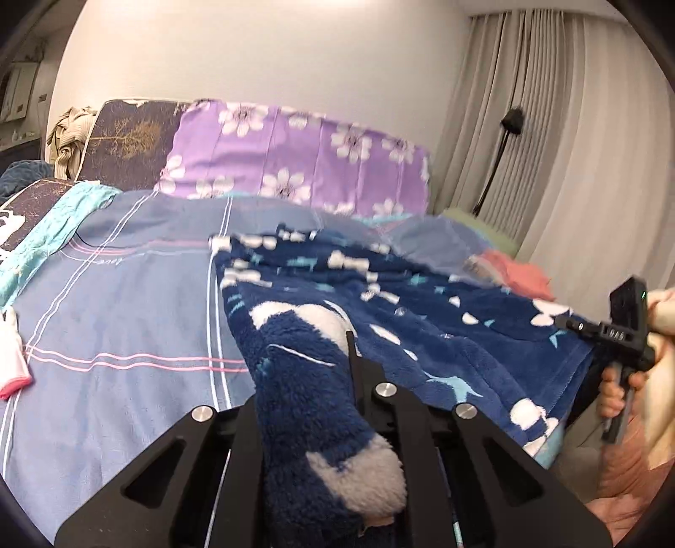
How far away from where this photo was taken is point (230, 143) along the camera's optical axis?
1.036 metres

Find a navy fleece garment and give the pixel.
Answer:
(380, 304)

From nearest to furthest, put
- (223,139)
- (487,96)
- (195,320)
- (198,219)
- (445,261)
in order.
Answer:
(195,320)
(198,219)
(445,261)
(223,139)
(487,96)

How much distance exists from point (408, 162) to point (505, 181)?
61.0cm

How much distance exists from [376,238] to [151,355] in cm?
90.0

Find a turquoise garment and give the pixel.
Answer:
(51,236)

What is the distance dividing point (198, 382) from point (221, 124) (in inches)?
47.91

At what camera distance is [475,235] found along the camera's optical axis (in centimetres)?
107.8

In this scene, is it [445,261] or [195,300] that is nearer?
[195,300]

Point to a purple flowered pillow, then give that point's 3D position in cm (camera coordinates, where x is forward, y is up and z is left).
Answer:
[295,156], at (116.7, 57.6, 18.4)

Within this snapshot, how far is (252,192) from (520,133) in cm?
142.3

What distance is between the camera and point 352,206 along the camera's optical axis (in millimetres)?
1298

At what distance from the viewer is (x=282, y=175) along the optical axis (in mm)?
1149

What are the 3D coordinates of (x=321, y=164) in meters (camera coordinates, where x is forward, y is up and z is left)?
(1.222, 0.555, 0.063)

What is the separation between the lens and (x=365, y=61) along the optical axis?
3.848 feet

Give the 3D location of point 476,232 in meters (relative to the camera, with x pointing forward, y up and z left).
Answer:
(1.099, 0.202, -0.679)

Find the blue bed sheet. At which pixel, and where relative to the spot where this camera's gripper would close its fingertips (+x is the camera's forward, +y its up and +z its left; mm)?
(127, 274), offset (224, 35, 366)

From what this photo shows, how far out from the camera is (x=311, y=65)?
1097 millimetres

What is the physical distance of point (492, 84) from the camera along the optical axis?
1132 millimetres

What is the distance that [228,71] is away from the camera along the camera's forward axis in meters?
0.963

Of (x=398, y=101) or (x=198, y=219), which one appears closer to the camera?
(x=198, y=219)
